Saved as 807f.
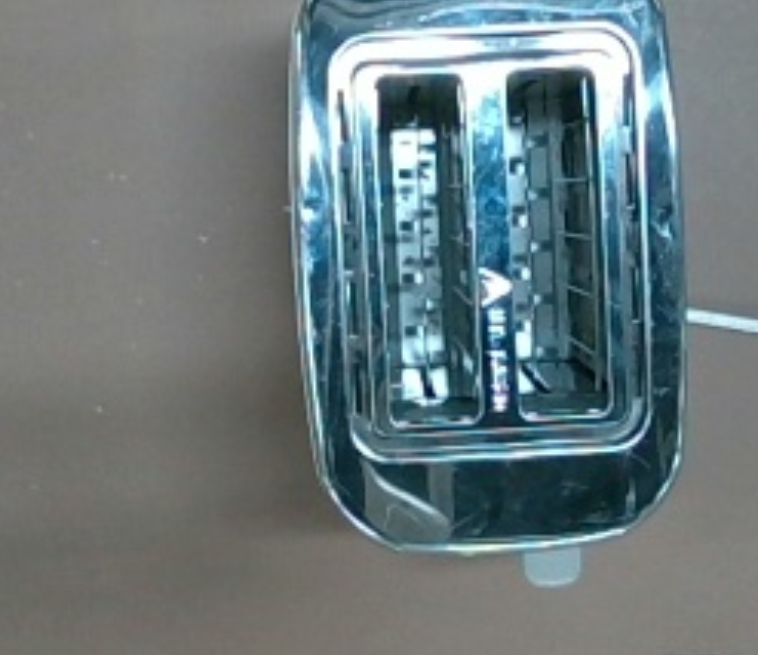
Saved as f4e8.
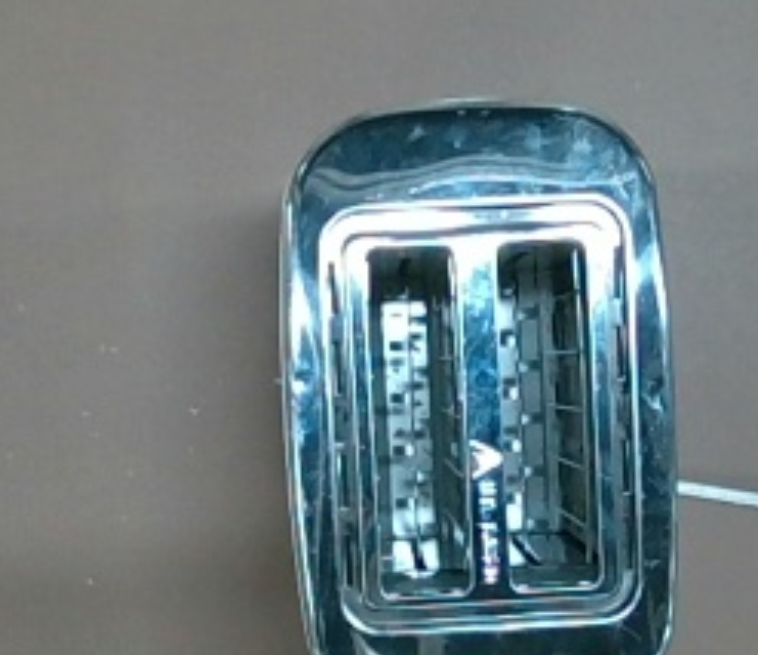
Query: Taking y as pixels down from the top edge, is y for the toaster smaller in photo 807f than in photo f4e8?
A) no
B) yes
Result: B) yes
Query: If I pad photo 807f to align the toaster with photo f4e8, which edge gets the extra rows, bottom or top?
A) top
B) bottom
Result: A) top
